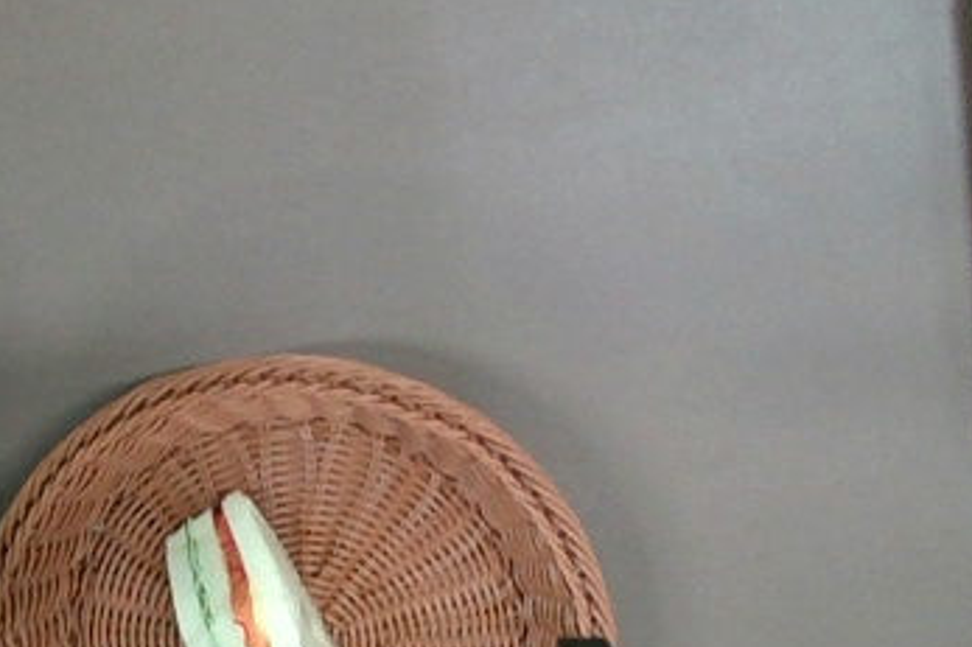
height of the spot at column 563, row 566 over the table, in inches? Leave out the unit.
2.3
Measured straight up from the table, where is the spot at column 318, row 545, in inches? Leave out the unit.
0.8
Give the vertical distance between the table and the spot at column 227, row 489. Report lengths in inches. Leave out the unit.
0.7
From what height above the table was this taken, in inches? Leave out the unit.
20.4
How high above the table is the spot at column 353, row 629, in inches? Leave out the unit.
0.7
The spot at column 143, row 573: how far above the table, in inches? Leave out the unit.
0.6
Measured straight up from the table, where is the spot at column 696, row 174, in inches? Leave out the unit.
0.0
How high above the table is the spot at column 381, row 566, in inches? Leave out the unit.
0.7
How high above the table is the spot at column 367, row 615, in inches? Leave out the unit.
0.7
